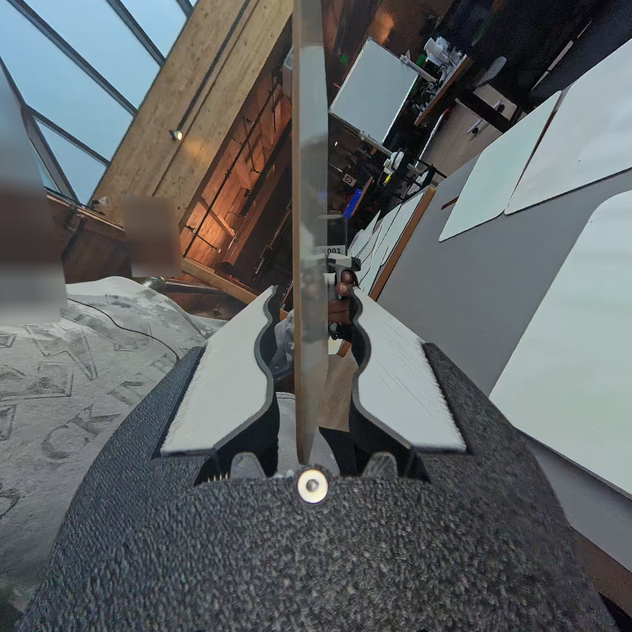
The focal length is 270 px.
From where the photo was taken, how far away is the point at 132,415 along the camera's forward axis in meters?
0.07

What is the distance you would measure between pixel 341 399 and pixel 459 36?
6.422 ft

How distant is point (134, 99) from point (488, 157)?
5.12 meters

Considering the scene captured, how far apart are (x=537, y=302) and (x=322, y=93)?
405 millimetres

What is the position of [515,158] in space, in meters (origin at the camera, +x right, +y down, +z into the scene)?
(0.462, -0.364, 0.613)

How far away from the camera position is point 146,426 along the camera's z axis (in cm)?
6.7

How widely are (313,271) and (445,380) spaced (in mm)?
90

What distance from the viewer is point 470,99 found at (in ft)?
7.22

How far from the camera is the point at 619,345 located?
25.7cm

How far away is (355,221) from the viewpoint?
4861mm

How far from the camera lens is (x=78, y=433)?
23.5 cm

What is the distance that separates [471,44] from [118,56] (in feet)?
14.93

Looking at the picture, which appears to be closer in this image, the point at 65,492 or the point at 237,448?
the point at 237,448

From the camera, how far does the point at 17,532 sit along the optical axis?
0.600ft

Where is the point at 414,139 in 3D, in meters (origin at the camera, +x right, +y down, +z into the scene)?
(1.084, -1.938, 2.905)

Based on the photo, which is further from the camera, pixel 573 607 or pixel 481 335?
pixel 481 335

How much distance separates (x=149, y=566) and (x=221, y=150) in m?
4.91

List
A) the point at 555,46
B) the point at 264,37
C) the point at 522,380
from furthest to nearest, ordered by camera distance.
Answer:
the point at 264,37 > the point at 555,46 > the point at 522,380

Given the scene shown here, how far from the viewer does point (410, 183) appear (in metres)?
2.48

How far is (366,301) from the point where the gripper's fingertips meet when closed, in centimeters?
4.1

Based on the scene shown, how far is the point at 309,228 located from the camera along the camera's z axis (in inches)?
5.15

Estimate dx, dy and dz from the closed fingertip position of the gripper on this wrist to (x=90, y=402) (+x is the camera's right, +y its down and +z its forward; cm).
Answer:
(-21.8, 9.7, 10.3)

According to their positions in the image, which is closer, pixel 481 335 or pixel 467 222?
pixel 481 335

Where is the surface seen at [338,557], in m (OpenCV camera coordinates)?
(0.004, 0.039, 0.043)

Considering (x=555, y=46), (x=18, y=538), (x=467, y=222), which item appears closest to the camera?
(x=18, y=538)

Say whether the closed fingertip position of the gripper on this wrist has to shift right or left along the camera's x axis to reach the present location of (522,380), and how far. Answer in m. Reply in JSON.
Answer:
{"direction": "right", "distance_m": 0.257}

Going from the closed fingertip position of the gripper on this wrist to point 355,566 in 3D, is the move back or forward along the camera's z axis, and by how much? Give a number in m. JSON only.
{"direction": "back", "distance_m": 0.111}
